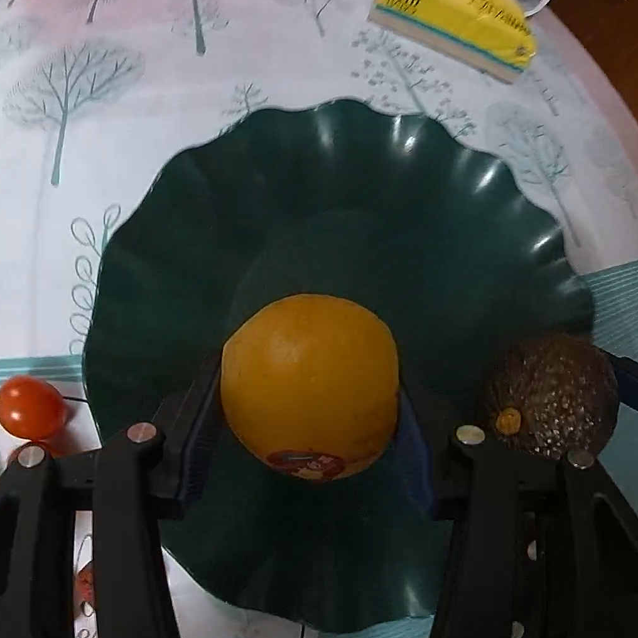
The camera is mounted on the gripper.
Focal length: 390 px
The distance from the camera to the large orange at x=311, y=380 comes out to 3.4 inches.
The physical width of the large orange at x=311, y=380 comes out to 1.8 inches.
